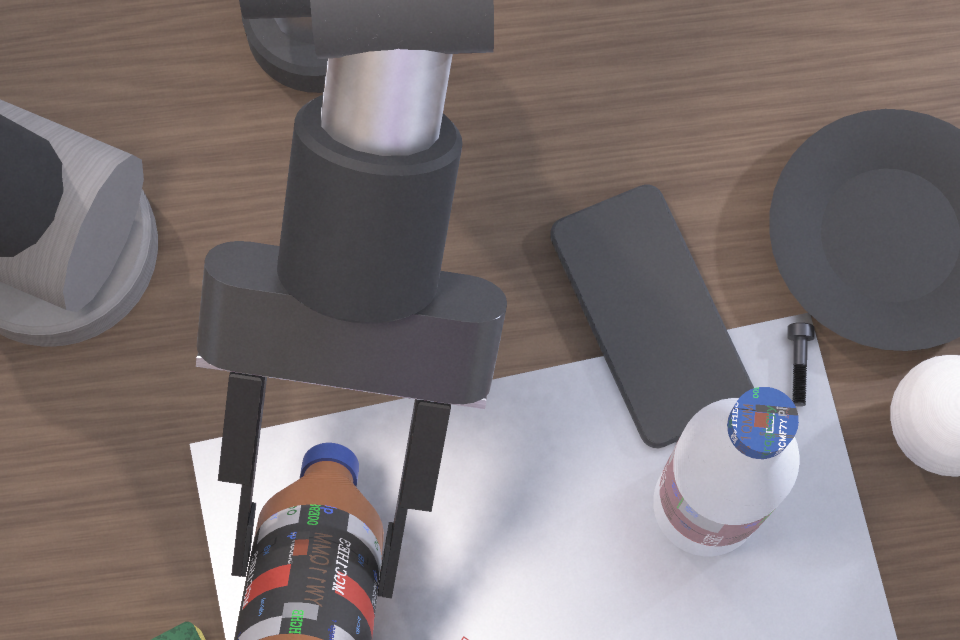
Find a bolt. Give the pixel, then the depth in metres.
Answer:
(800,358), 1.139 metres

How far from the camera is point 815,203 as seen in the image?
116.6cm

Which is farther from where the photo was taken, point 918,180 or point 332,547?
point 918,180

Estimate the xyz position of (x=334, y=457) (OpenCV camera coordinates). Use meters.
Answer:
(-0.075, 0.071, 1.045)

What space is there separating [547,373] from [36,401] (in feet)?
0.949

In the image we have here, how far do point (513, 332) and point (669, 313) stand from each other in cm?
8.9

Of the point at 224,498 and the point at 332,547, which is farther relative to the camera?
the point at 224,498

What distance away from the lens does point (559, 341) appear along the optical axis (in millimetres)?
1154

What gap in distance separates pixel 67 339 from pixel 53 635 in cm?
16.4

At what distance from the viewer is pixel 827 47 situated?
120.0 centimetres

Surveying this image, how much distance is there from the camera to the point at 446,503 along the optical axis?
1.129 m

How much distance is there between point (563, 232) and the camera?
1160 millimetres

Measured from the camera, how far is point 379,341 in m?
0.886

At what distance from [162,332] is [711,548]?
13.12 inches

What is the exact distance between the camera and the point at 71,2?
1205 mm

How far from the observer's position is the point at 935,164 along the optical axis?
3.840 feet

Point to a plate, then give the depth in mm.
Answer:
[874,228], 1166 mm

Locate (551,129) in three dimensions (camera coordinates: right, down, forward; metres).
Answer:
(0.042, -0.112, 1.186)

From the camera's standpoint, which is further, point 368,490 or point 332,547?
point 368,490
